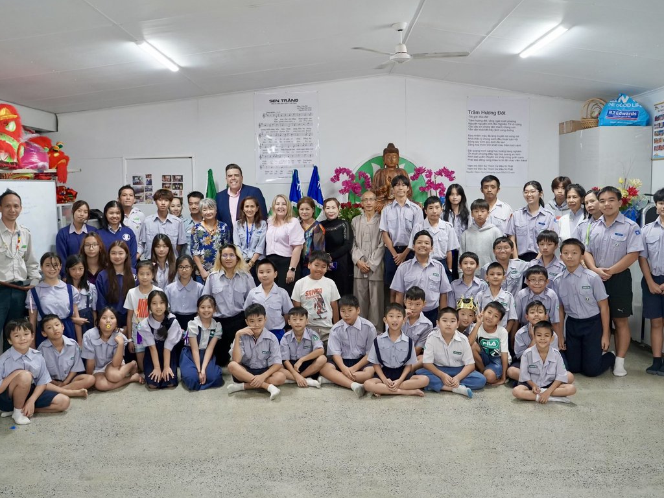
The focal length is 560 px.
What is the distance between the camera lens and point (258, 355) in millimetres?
4060

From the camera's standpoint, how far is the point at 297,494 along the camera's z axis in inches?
103

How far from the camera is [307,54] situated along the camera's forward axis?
5.44 meters

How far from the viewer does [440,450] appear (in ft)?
10.0

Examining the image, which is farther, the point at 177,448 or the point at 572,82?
the point at 572,82

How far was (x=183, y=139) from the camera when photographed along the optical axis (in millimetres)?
6782

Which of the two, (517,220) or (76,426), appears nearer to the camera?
(76,426)

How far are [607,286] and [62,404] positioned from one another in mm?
4050

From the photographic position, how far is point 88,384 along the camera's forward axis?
13.0 ft

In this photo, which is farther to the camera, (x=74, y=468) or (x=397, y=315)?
(x=397, y=315)

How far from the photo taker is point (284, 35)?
15.4 ft

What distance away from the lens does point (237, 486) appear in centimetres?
270

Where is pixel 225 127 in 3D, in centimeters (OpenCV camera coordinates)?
(-129, -147, 679)

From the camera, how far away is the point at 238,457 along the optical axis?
300cm

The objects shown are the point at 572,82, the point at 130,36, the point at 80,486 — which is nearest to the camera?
the point at 80,486

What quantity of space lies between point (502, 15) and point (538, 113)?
2.85 meters

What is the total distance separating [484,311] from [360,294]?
4.55ft

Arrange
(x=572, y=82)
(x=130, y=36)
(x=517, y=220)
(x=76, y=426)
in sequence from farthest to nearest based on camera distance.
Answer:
(x=572, y=82) > (x=517, y=220) > (x=130, y=36) > (x=76, y=426)

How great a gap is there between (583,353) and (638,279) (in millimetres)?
1246

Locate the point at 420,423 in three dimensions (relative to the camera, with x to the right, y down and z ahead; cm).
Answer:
(53, 105, 341)

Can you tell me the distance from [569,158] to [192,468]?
5.50 m

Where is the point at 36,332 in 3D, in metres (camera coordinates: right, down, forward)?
(-2.24, 0.63, 4.27)

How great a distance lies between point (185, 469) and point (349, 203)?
3.98 metres
